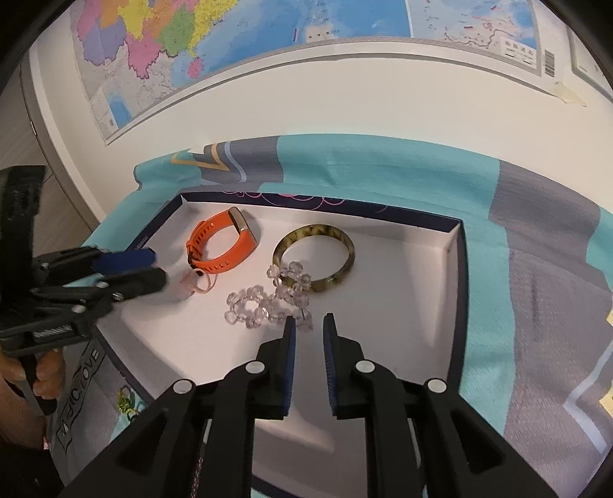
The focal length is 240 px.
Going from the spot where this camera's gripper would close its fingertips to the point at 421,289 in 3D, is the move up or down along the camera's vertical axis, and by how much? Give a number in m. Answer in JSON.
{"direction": "up", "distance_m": 0.020}

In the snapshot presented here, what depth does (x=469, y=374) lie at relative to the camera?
0.334 feet

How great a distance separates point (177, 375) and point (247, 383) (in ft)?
0.351

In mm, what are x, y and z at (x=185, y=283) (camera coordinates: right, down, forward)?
(-107, 16, 184)

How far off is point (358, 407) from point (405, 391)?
0.054 feet

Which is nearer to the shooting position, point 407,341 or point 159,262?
point 407,341

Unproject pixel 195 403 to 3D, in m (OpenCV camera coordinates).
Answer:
(-0.036, 0.045, 0.060)

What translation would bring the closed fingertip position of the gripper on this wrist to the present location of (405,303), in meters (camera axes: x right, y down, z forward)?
(0.062, -0.011, 0.012)

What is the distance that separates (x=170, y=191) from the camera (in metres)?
0.349

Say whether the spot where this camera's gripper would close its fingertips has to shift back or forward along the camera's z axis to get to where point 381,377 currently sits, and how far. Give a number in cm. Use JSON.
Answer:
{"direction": "back", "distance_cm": 5.8}

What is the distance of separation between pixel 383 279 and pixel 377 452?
0.124m

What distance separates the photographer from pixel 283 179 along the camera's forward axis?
0.955 feet

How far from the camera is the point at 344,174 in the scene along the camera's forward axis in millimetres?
248

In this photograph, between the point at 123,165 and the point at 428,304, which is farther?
the point at 123,165

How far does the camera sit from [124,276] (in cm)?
12.1

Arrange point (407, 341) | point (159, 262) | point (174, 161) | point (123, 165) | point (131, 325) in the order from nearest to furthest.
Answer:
point (407, 341)
point (131, 325)
point (159, 262)
point (174, 161)
point (123, 165)

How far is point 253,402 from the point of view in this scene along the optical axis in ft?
0.212

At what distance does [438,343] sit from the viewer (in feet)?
0.391

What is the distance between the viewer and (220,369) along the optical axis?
0.134 meters

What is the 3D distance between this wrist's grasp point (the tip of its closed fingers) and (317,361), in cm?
2.0

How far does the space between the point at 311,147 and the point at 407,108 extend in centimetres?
11.6

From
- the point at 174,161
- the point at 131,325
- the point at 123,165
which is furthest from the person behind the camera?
the point at 123,165

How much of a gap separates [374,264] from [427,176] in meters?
0.123

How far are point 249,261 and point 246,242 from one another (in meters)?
0.017

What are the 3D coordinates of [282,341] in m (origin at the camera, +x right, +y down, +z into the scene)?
(-0.011, 0.032, 0.096)

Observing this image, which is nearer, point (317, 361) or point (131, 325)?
point (317, 361)

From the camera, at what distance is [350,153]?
0.229m
